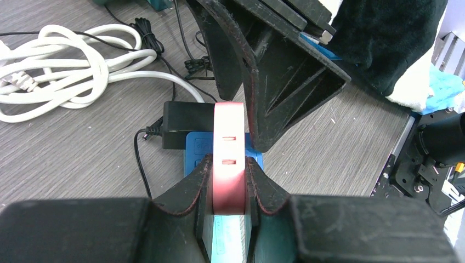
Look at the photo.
Operator: How long is the pink socket block at pixel (228, 196), as best you can tell, in centimetres?
Robot: About 6 cm.
Operator: Between the black adapter at pixel (188, 116) and the pink socket block at pixel (228, 196), what's the distance, in centimetres?
Robot: About 10 cm.
